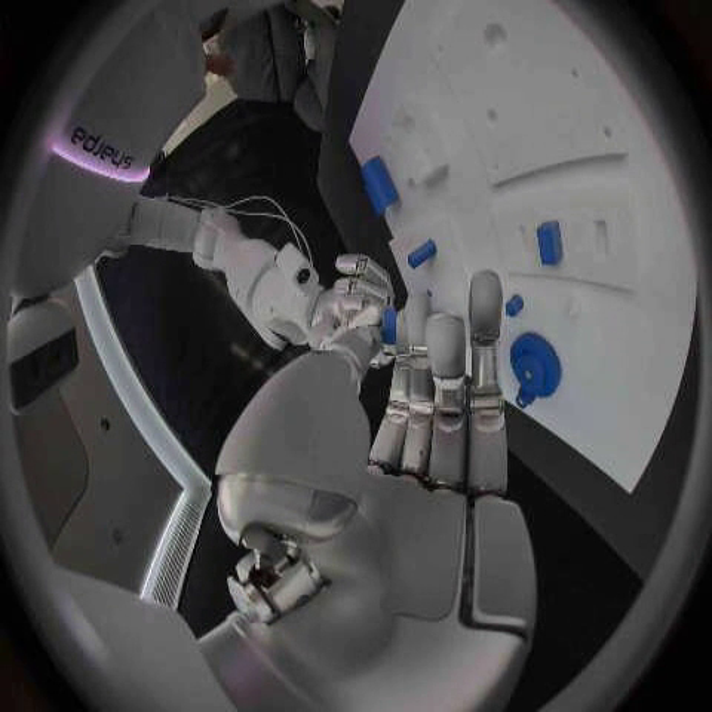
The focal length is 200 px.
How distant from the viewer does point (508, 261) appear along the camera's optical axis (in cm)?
14.4

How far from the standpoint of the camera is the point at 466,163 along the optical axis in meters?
0.130

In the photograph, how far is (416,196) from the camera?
21.6 centimetres

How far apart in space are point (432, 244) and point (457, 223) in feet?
0.137

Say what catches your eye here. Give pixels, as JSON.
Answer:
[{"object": "board", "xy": [594, 120]}]

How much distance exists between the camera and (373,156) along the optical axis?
238 millimetres

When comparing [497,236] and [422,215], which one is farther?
[422,215]

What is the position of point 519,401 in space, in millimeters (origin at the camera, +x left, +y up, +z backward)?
(-185, -42, -181)

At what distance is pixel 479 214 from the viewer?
14.9cm

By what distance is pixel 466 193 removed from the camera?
5.88 inches

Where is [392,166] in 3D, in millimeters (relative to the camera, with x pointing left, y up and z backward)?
(-45, 202, -218)

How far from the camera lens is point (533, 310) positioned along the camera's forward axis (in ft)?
0.462

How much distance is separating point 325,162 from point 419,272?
1.178ft

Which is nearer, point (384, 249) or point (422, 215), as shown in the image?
point (422, 215)

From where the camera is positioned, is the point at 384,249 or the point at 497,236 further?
the point at 384,249

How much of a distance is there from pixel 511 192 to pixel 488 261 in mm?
66

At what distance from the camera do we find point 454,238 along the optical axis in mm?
195

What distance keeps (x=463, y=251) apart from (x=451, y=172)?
71 millimetres
